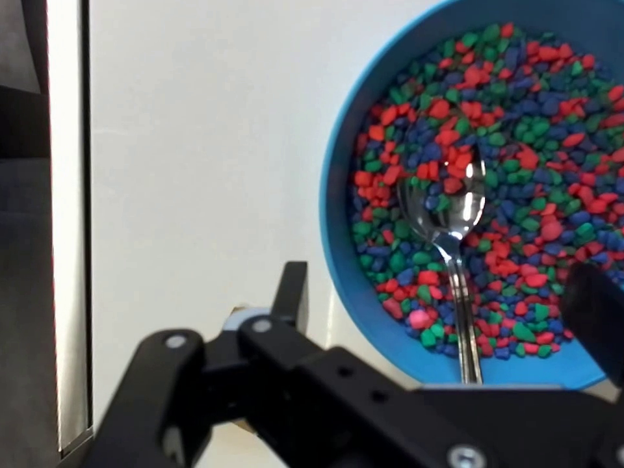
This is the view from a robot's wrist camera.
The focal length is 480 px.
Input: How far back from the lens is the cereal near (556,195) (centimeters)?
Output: 21.5 centimeters.
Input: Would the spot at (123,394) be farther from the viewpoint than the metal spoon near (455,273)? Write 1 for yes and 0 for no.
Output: 0
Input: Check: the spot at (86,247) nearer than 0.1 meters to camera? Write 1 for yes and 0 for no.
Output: 0
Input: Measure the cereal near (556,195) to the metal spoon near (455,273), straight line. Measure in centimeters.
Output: 6.3 centimeters.
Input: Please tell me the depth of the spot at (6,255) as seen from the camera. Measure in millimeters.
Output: 1131 millimeters.
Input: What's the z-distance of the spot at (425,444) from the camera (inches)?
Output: 2.7 inches.
